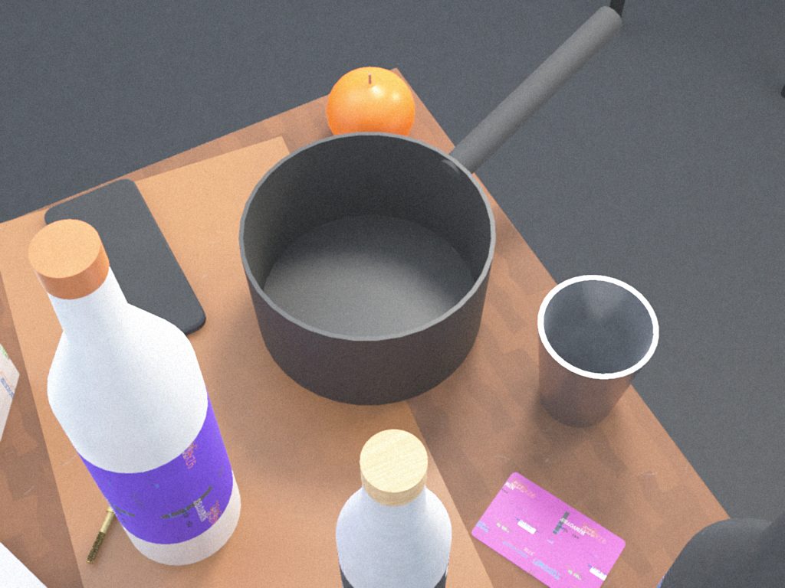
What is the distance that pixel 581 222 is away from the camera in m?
1.957

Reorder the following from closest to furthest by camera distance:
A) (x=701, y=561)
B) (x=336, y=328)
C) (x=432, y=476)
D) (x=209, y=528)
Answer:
1. (x=701, y=561)
2. (x=209, y=528)
3. (x=432, y=476)
4. (x=336, y=328)

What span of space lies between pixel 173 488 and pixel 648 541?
310 millimetres

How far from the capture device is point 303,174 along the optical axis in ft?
2.515

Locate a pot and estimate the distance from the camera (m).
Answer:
[385,246], 0.814 m

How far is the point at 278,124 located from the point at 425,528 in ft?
1.500

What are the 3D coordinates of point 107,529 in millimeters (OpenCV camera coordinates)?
(-184, 152, 695)

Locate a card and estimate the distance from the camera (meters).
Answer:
(547, 537), 0.696 meters

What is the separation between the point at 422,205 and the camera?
80.3 centimetres

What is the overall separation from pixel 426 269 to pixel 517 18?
5.104 ft

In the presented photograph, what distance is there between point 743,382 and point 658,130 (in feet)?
1.811

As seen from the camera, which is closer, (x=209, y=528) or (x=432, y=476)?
(x=209, y=528)

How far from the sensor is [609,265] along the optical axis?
6.254 feet

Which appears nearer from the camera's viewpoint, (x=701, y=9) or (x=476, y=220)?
(x=476, y=220)

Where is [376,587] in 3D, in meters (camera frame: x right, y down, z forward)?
(-0.008, 0.148, 0.539)

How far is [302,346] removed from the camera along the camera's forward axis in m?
0.696

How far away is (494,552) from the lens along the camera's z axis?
0.691 meters

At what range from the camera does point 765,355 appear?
1808mm

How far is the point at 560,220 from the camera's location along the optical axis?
195.9cm
